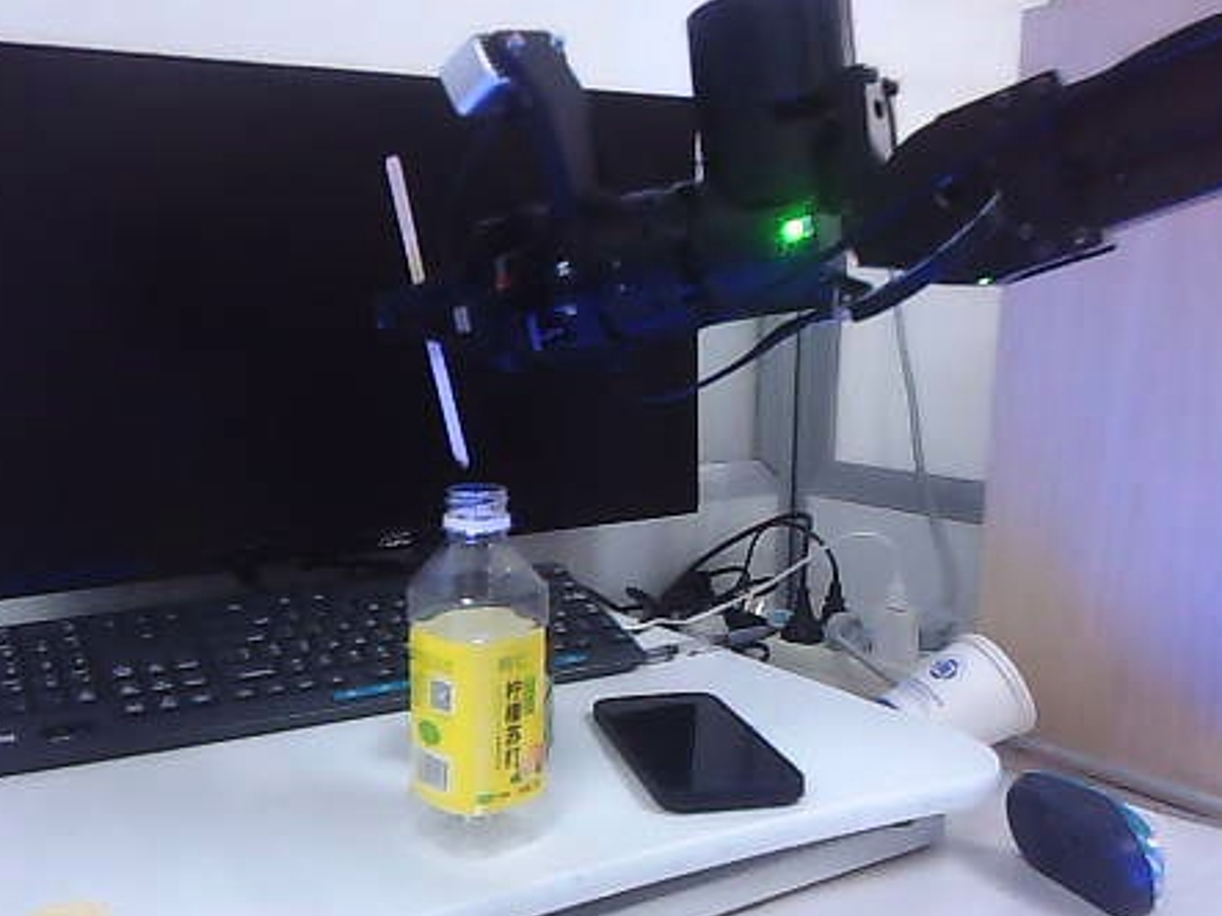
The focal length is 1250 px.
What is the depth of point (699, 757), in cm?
69.5
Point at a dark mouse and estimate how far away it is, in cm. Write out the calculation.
Location: (1090, 842)
Edge pixels: (1007, 793), (1161, 886)
Span in the image = sqrt((1161 - 1007)**2 + (886 - 793)**2) = 180 px
Physical span ~ 9.1 cm
Depth = focal length * physical span / span in the image = 1250 * 9.1 / 180 = 63.2 cm
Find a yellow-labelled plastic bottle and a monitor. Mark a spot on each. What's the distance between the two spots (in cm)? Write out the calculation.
Yellow-labelled plastic bottle: at (475, 597), depth ~ 58.2 cm
Monitor: at (169, 244), depth ~ 79.0 cm
Difference in the image plane ~ 29.3 cm
Depth difference = 79.0 - 58.2 = 20.8 cm
Distance = sqrt(difference in the image plane**2 + depth difference**2) = sqrt(29.3**2 + 20.8**2) = 35.9 cm
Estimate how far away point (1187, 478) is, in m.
0.781
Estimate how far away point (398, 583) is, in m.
0.915
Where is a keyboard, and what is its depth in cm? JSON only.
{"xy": [48, 693], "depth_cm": 74.6}
